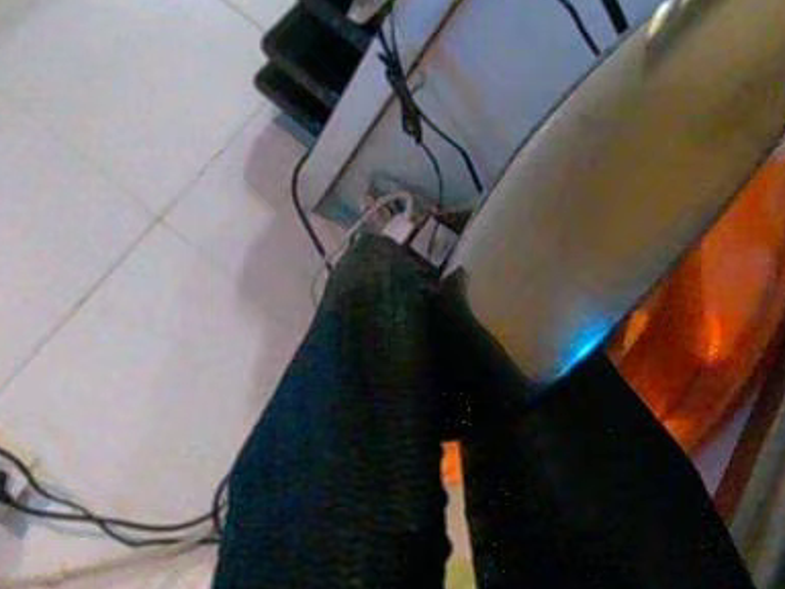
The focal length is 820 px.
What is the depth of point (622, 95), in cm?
6.8
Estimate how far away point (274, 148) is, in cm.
99.3
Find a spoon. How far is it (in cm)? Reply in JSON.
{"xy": [681, 113], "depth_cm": 6.5}
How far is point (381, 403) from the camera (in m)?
0.07
